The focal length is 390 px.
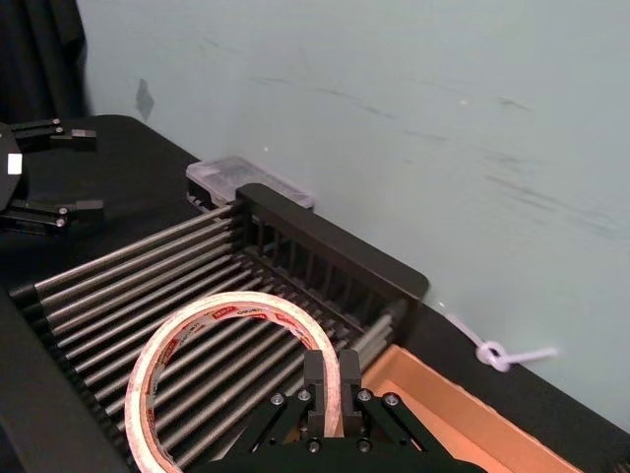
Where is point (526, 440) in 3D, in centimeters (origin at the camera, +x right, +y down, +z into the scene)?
(14.5, 13.8, 26.6)

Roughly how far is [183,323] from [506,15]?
11.76 inches

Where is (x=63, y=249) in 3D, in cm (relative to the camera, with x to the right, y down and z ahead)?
(-27.8, 0.8, 42.1)

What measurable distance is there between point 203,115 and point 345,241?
0.381m

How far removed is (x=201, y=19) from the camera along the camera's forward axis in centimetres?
52.2

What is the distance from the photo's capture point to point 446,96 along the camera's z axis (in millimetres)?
327

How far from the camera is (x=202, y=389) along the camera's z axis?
291 millimetres

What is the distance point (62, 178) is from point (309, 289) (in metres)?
0.408

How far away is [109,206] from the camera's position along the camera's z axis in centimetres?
50.1

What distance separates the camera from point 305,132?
18.14 inches

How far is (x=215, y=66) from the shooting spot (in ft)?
1.761

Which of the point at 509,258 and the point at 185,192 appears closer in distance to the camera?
the point at 509,258

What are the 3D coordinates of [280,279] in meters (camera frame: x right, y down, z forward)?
(-0.039, 0.038, 0.402)

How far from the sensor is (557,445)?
30.4cm

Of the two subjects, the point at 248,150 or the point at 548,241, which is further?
the point at 248,150

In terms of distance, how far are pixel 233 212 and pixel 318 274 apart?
0.351 ft

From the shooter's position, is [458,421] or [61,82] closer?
[458,421]

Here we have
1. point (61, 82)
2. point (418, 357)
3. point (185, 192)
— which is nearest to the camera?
point (418, 357)

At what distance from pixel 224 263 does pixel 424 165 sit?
0.230m

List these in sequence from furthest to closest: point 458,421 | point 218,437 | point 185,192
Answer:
point 185,192, point 458,421, point 218,437

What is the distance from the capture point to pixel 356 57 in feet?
1.230

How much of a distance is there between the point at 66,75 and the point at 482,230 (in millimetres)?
910

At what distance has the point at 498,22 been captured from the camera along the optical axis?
28.1cm
